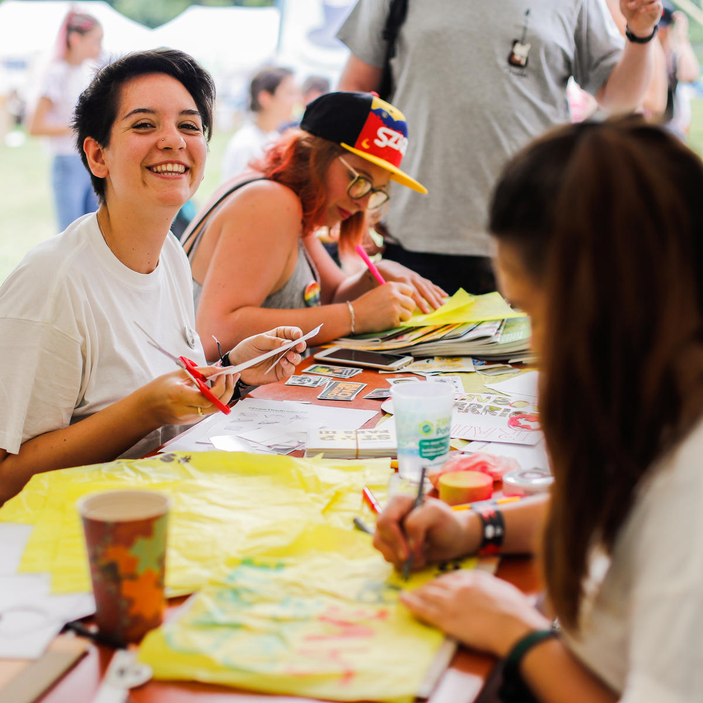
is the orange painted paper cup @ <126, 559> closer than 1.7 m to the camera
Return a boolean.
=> True
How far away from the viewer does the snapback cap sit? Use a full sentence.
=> The z-distance from the camera to the snapback cap is 1.72 m.
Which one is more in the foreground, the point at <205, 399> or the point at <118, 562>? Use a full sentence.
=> In the comparison between the point at <205, 399> and the point at <118, 562>, the closer to the camera is the point at <118, 562>.
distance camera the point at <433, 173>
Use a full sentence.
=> In this image, the depth of the point at <433, 173> is roughly 2.06 m.
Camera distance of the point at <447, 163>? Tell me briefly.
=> The point at <447, 163> is at a depth of 2.04 m.
